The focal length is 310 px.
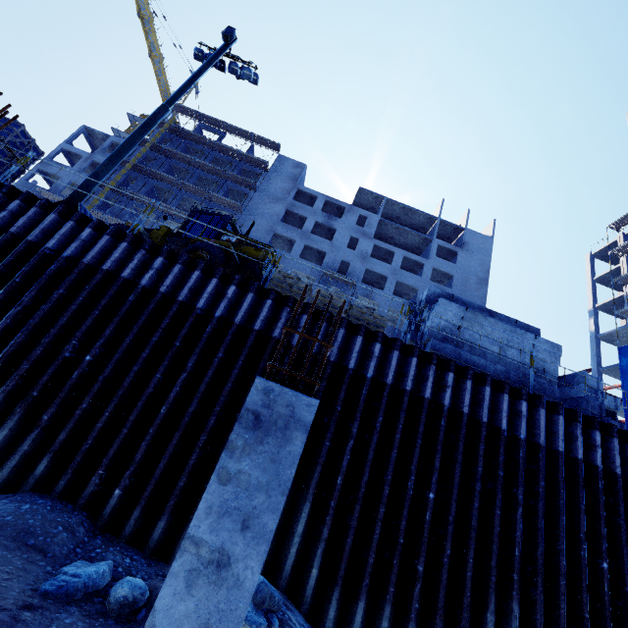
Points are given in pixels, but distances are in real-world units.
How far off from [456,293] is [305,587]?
125 ft

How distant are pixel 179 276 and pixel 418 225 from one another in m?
43.9

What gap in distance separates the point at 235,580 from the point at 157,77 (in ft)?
248

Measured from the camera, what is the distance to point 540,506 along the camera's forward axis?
7.02 meters

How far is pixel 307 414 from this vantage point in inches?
109

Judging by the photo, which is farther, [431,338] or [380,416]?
[431,338]

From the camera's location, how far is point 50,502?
5.52m

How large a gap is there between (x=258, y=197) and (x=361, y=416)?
125 ft

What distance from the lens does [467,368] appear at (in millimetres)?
8180

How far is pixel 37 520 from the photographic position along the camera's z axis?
5047 mm

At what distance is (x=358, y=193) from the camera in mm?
44781

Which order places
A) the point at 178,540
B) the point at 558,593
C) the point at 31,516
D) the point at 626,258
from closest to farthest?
the point at 31,516
the point at 178,540
the point at 558,593
the point at 626,258

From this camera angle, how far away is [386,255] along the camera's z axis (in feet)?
137

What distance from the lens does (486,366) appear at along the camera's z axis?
29.6 ft

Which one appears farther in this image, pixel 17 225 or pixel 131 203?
pixel 131 203

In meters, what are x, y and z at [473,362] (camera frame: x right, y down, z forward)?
(4.57, 1.39, 8.99)

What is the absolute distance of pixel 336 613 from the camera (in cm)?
573

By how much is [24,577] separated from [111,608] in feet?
3.98

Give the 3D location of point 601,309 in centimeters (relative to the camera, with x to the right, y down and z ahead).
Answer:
(3305, -51, 3616)

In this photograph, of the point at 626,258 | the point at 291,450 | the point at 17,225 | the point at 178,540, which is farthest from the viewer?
the point at 626,258

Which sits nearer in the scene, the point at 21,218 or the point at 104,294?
the point at 104,294

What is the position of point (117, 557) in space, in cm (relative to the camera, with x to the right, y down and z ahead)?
(-319, 395, 509)

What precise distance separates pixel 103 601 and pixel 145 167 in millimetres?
42685
